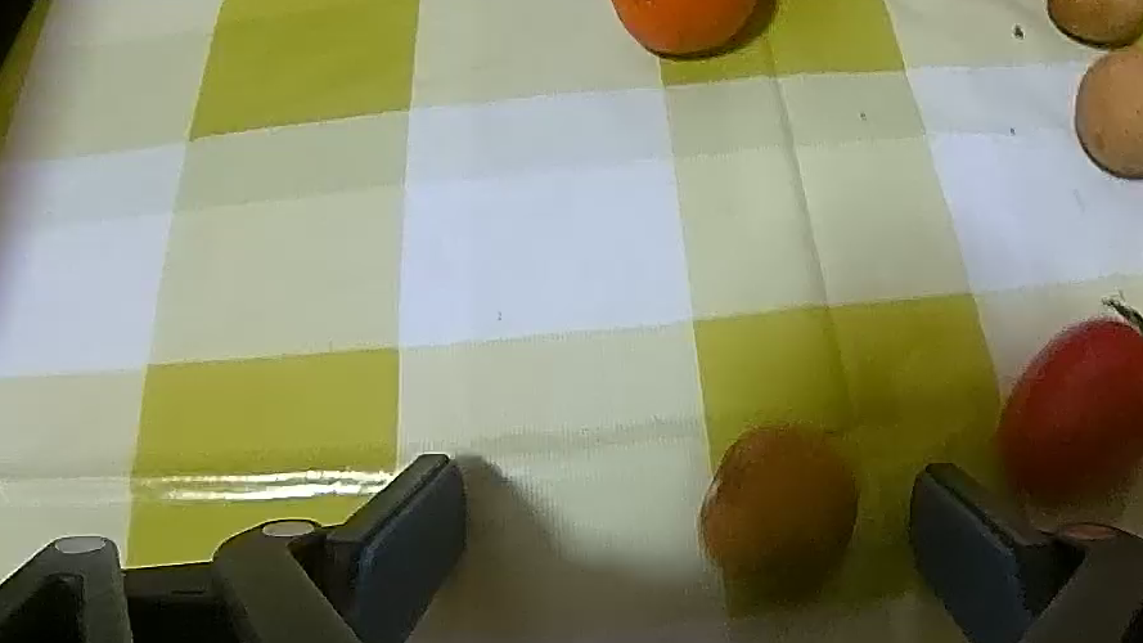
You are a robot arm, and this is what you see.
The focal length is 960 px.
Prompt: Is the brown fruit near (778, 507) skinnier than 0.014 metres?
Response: No.

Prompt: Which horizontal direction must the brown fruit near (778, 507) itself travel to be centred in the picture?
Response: left

